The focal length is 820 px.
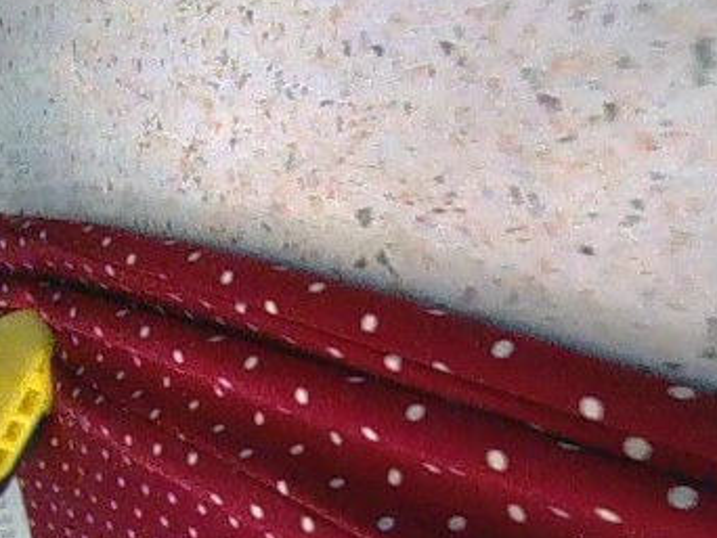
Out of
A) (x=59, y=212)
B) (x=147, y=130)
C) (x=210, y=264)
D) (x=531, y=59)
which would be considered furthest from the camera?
(x=59, y=212)

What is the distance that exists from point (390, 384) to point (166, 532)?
117 millimetres

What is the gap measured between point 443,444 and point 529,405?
0.019 metres

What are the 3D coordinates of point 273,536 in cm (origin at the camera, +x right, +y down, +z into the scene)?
(-1.9, 5.9, 17.7)

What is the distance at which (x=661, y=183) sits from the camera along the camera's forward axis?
10.6cm

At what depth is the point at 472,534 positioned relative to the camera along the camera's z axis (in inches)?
5.26

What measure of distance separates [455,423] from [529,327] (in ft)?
0.067

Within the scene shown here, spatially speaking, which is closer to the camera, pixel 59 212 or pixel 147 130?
pixel 147 130

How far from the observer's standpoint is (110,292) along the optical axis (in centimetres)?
24.4

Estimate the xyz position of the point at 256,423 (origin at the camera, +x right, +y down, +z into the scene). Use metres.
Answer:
(-0.023, 0.035, 0.185)

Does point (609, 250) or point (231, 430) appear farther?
point (231, 430)

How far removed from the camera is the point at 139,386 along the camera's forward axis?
0.234m

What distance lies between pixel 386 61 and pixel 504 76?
0.028 meters

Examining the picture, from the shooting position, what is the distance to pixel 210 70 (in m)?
0.195

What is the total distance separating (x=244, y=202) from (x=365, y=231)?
44 mm

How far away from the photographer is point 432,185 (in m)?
0.141

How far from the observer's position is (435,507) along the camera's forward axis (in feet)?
0.462

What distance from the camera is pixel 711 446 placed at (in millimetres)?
97

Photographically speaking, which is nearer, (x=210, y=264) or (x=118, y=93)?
(x=210, y=264)

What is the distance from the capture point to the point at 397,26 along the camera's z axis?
0.470ft

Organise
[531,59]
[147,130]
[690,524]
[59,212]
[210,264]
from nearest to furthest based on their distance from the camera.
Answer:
[690,524], [531,59], [210,264], [147,130], [59,212]

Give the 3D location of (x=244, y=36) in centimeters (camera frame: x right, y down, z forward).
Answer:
(-2.3, -4.8, 18.2)

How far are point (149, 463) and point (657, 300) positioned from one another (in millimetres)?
156
